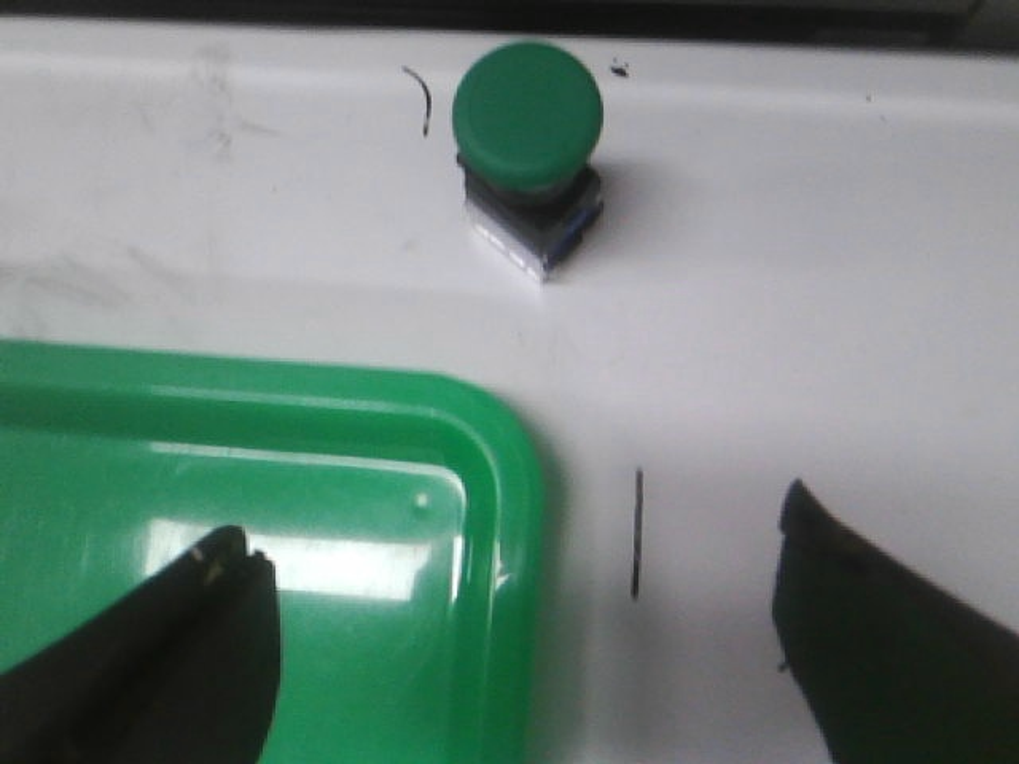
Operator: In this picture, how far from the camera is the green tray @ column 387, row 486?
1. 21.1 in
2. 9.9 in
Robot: 2
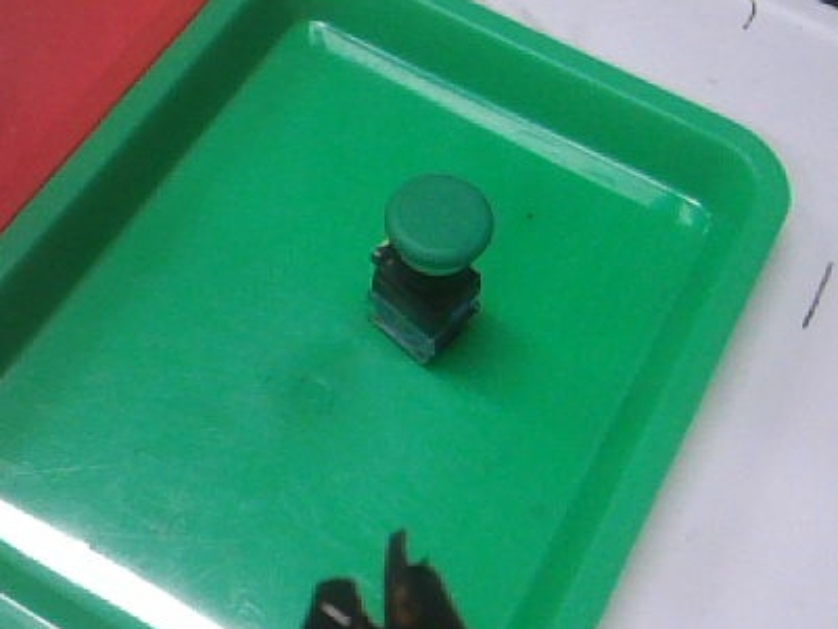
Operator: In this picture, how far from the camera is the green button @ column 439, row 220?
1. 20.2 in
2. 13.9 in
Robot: 2
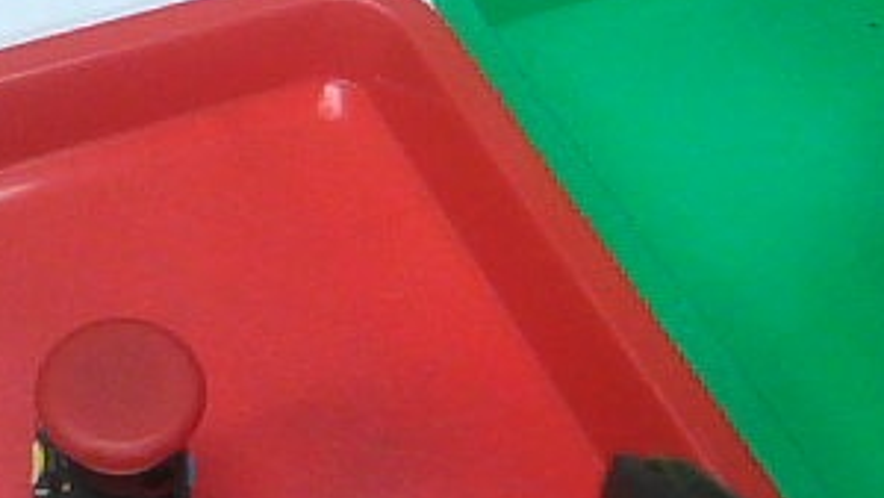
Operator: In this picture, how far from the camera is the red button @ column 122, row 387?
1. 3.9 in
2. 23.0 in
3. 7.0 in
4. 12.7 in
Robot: 4
